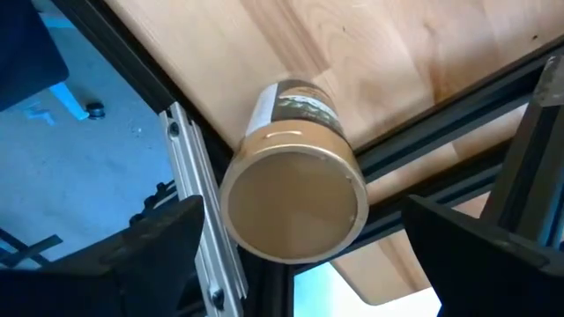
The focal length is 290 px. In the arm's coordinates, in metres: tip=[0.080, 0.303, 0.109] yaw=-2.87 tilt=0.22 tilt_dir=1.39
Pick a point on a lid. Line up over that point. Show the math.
Lid: at (293, 221)
Spot straight below the gripper: (308, 189)
Error right in the picture ≈ -0.006 m
Error up in the picture ≈ -0.017 m
Picture right, in the arm's axes = (cos(yaw), sin(yaw)) = (cos(-2.87), sin(-2.87)) = (-0.963, -0.268)
Picture up, in the arm's axes = (-sin(yaw), cos(yaw)) = (0.268, -0.963)
Move = error right × picture right + error up × picture up = -0.006 × (-0.963, -0.268) + (-0.017) × (0.268, -0.963) = (0.001, 0.018) m
New position = tip + move = (0.080, 0.303) + (0.001, 0.018) = (0.081, 0.321) m
Distance to move = √(0.001² + 0.018²) = 0.018 m
Lined up before the move (within 0.02 m)? 0.018 < 0.02, so yes
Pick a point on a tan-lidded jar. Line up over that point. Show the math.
Tan-lidded jar: at (294, 202)
Spot straight below the gripper: (308, 189)
Error right in the picture ≈ -0.006 m
Error up in the picture ≈ -0.007 m
Picture right, in the arm's axes = (cos(yaw), sin(yaw)) = (cos(-2.87), sin(-2.87)) = (-0.963, -0.268)
Picture up, in the arm's axes = (-sin(yaw), cos(yaw)) = (0.268, -0.963)
Move = error right × picture right + error up × picture up = -0.006 × (-0.963, -0.268) + (-0.007) × (0.268, -0.963) = (0.004, 0.008) m
New position = tip + move = (0.080, 0.303) + (0.004, 0.008) = (0.084, 0.311) m
Distance to move = √(0.004² + 0.008²) = 0.009 m
Lined up before the move (within 0.02 m)? 0.009 < 0.02, so yes
